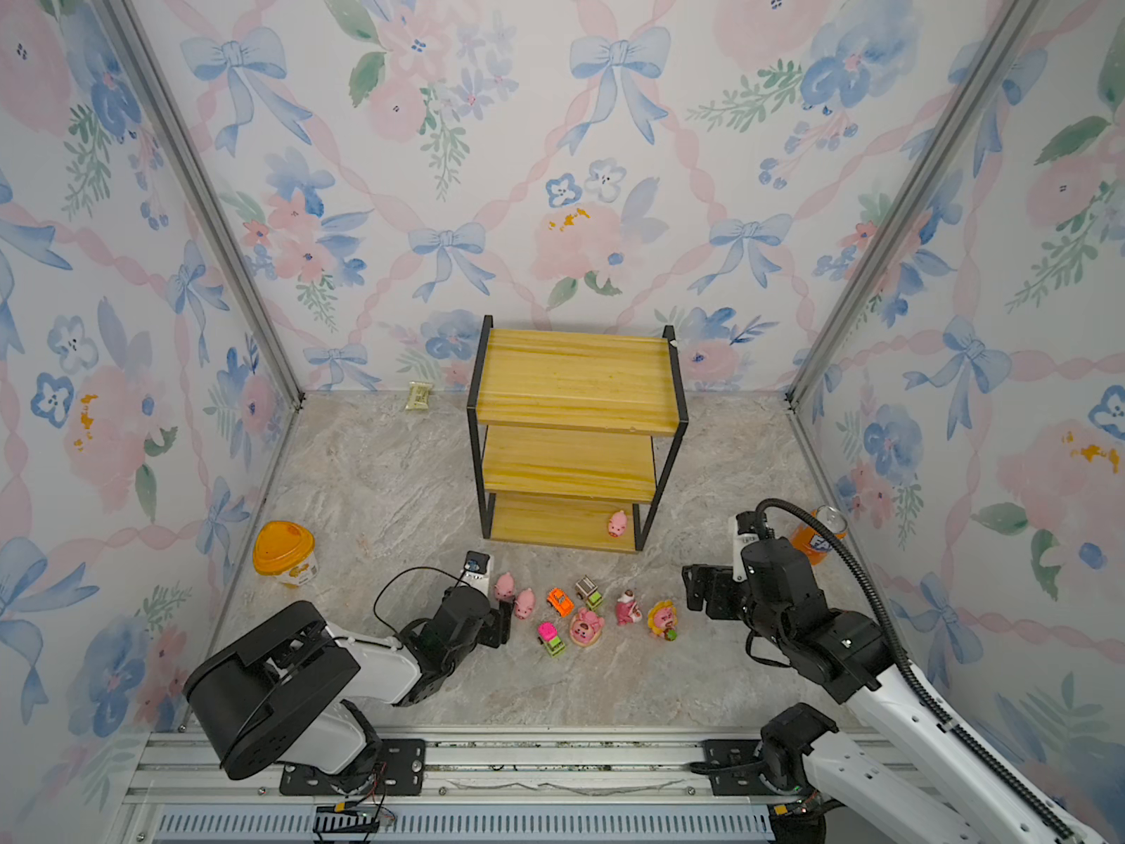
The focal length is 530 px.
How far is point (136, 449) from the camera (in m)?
0.750
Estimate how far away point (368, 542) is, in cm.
98.6
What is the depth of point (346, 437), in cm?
115.1
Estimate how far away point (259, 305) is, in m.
1.052
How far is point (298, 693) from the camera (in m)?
0.450
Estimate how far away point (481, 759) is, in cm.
77.6
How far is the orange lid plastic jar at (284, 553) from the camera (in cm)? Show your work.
Opposite edges: (284, 520), (284, 586)
Actual span ≈ 11.0 cm
Span in the image = 586 - 520 = 66 px
Depth = focal length × actual span / span in the image = 530 × 11.0 / 66 = 88.3 cm
